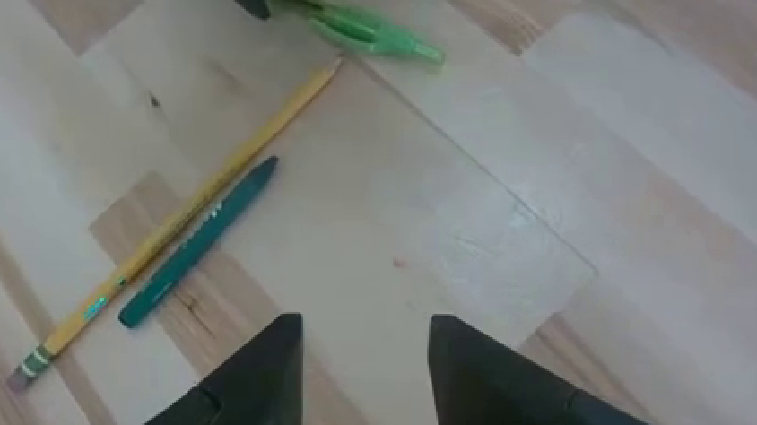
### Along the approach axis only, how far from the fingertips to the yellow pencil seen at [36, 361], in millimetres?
107 millimetres

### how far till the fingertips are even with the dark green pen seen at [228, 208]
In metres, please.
0.13 metres

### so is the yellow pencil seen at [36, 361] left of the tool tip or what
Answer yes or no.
yes

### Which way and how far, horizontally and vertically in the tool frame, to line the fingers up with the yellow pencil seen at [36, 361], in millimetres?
122 millimetres left, then 74 millimetres down

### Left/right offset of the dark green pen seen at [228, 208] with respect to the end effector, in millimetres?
44 millimetres left

